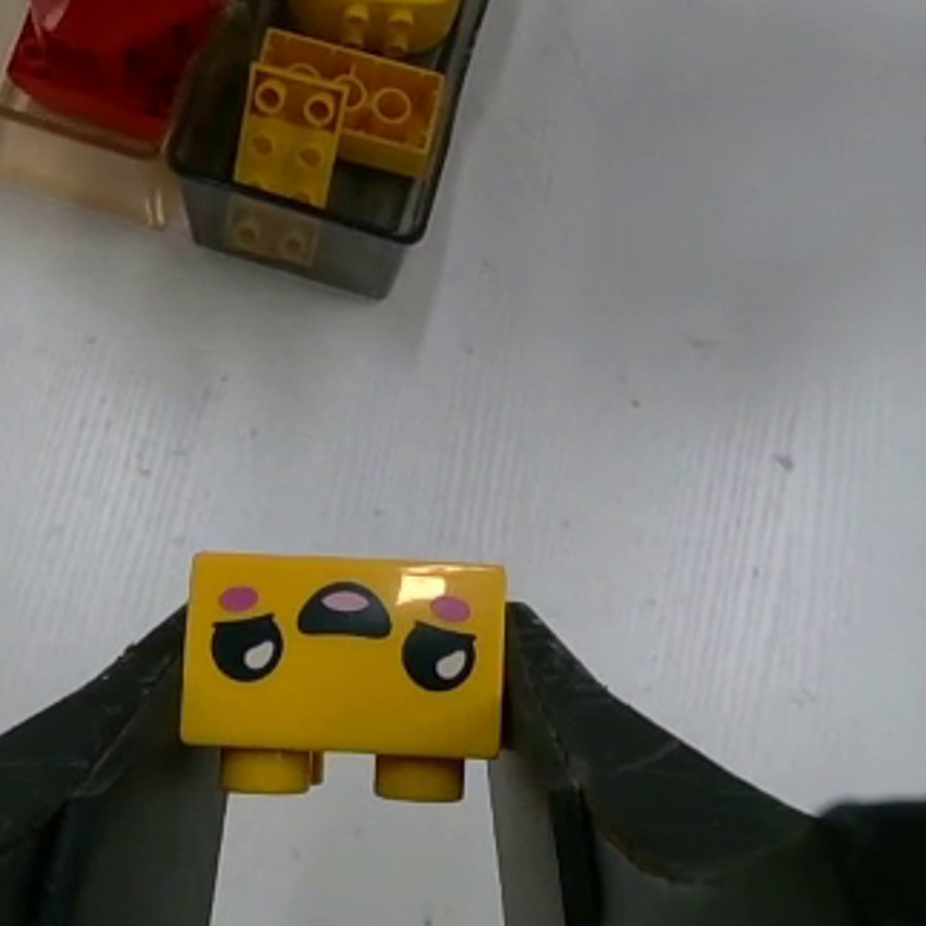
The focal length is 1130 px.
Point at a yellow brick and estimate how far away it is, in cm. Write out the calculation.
Location: (348, 649)
Endpoints: (185, 669), (503, 685)
Apparent size = √((503 - 185)² + (685 - 669)²) = 318 px
Real size ≈ 3.2 cm
Depth = focal length × real size / apparent size = 1130 × 3.2 / 318 = 11.4 cm
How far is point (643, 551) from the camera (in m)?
0.400
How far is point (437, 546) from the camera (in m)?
0.389
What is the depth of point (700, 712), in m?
0.393
